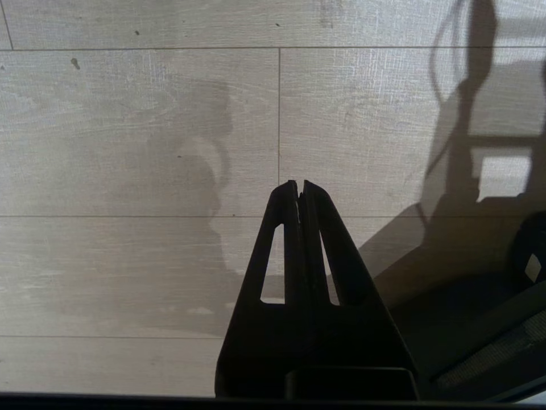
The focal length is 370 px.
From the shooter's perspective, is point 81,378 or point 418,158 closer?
point 418,158

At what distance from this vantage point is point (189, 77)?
39.9 centimetres

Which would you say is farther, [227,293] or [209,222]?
[227,293]

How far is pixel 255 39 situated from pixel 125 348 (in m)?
0.47

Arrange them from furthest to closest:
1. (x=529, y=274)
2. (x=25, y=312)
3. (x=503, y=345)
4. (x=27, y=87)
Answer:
(x=25, y=312), (x=529, y=274), (x=27, y=87), (x=503, y=345)

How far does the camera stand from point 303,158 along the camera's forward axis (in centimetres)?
43.3

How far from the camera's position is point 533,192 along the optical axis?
450mm

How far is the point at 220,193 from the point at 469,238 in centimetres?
32.2

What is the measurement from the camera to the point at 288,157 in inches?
17.02

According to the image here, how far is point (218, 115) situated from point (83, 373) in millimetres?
464

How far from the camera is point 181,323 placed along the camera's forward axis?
1.737 feet

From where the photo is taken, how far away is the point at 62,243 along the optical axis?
47.8 centimetres

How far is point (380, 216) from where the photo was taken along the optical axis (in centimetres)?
46.3

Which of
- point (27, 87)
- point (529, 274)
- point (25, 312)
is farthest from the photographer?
point (25, 312)

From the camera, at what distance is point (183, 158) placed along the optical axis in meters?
0.43

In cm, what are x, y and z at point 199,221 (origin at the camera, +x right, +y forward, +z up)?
(-9.2, 46.5, -2.0)

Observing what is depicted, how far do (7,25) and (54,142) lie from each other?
125 mm

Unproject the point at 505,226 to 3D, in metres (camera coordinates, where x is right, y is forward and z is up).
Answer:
(0.294, 0.468, -0.027)

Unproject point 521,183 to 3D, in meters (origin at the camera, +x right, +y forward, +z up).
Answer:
(0.299, 0.445, 0.026)

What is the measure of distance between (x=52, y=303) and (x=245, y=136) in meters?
0.37

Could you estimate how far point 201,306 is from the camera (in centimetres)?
51.7

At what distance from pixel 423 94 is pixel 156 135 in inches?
11.86
